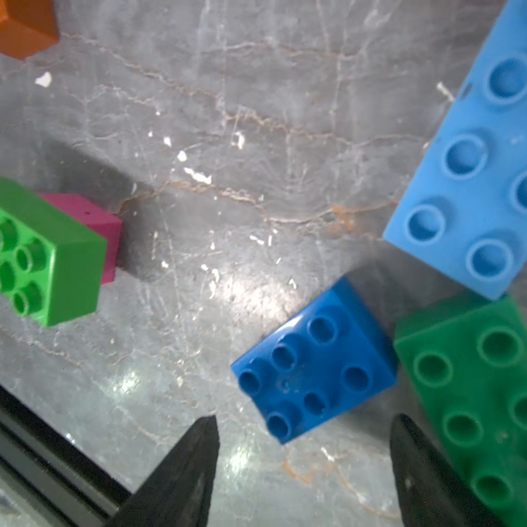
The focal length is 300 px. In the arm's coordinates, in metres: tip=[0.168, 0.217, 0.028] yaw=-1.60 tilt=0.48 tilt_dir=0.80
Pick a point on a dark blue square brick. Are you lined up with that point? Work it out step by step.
Dark blue square brick: at (316, 360)
Where the gripper would land: (307, 426)
Offset right in the picture ~ 0.002 m
Offset up in the picture ~ 0.022 m
Picture right, in the arm's axes = (cos(yaw), sin(yaw)) = (cos(-1.60), sin(-1.60)) = (-0.029, -1.000)
Picture up, in the arm's axes = (-sin(yaw), cos(yaw)) = (1.000, -0.029)
Move = offset right * picture right + offset up * picture up = 0.002 * (-0.029, -1.000) + 0.022 * (1.000, -0.029) = (0.022, -0.003) m
New position = tip + move = (0.168, 0.217) + (0.022, -0.003) = (0.190, 0.214) m
Length of the move = sqrt(0.022**2 + (-0.003)**2) = 0.022 m
Lined up (within 0.02 m)? 0.022 >= 0.02, so no
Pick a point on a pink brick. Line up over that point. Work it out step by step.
Pink brick: at (95, 223)
Where the gripper would land: (307, 426)
Offset right in the picture ~ -0.100 m
Offset up in the picture ~ 0.060 m
Picture right, in the arm's axes = (cos(yaw), sin(yaw)) = (cos(-1.60), sin(-1.60)) = (-0.029, -1.000)
Picture up, in the arm's axes = (-sin(yaw), cos(yaw)) = (1.000, -0.029)
Move = offset right * picture right + offset up * picture up = -0.100 * (-0.029, -1.000) + 0.060 * (1.000, -0.029) = (0.063, 0.098) m
New position = tip + move = (0.168, 0.217) + (0.063, 0.098) = (0.231, 0.315) m
Length of the move = sqrt(0.063**2 + 0.098**2) = 0.117 m
Lined up before the move (within 0.02 m)? 0.117 >= 0.02, so no
